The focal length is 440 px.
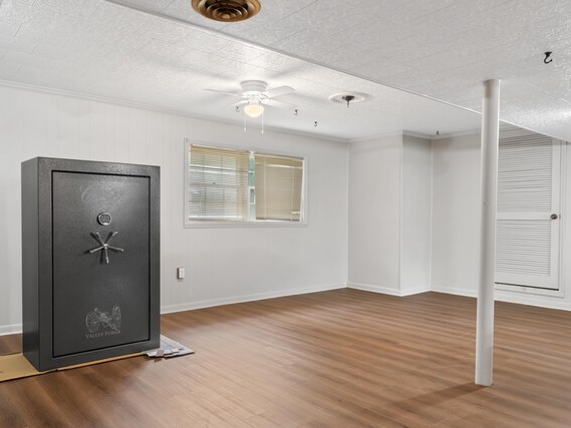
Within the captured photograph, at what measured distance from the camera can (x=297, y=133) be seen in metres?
6.69

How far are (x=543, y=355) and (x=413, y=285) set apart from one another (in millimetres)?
3051

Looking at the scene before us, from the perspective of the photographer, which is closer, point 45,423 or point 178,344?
point 45,423

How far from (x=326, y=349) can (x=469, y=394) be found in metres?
1.31

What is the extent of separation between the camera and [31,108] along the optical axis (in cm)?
436

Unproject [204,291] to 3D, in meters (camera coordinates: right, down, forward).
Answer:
(-1.04, 0.99, 5.63)

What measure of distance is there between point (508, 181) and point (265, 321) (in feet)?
13.3

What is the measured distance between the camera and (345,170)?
7.46 meters

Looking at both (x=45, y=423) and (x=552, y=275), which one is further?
(x=552, y=275)

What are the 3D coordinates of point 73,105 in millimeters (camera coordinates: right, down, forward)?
(-2239, -1146, 4610)

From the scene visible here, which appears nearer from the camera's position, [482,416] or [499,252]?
[482,416]

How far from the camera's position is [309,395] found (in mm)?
2913

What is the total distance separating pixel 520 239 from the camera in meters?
6.27

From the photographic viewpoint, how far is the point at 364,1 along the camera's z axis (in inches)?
83.1

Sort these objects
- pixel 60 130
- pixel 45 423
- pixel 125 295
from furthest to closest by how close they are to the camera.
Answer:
1. pixel 60 130
2. pixel 125 295
3. pixel 45 423

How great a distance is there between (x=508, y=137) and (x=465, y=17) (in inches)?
184

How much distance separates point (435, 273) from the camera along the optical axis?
282 inches

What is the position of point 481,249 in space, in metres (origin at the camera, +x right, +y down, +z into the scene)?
(1.40, 0.25, 3.20)

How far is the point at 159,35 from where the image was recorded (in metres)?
3.02

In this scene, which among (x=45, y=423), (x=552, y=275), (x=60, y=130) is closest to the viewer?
(x=45, y=423)

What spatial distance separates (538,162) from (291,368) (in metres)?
4.72

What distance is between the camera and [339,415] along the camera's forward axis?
8.59 ft

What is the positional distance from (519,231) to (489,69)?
3.98 m
